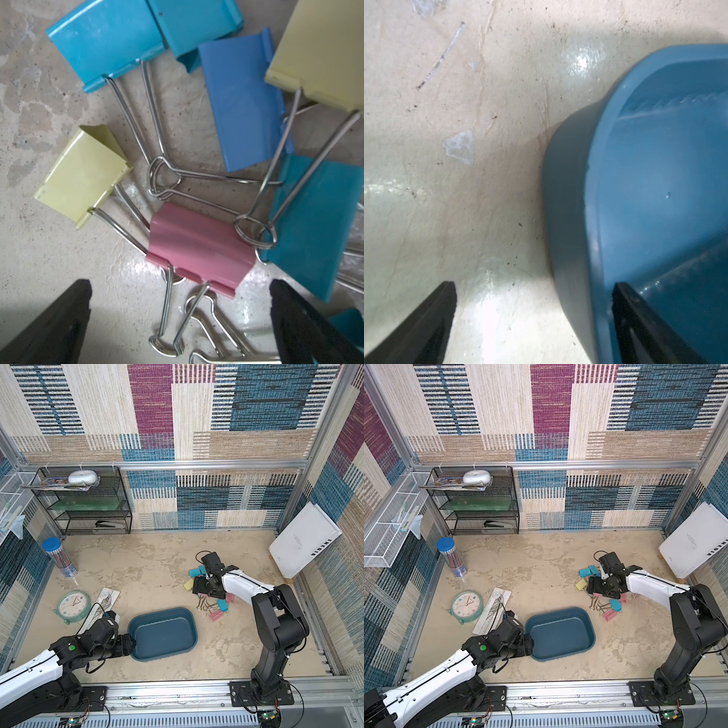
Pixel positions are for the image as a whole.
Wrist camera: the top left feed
The horizontal and vertical correction to target the binder clips at (200,247) is 0.4 inches right and 0.3 inches up.
For the fingertips to be even with the binder clips at (200,247), the arm must advance 0.7 inches.
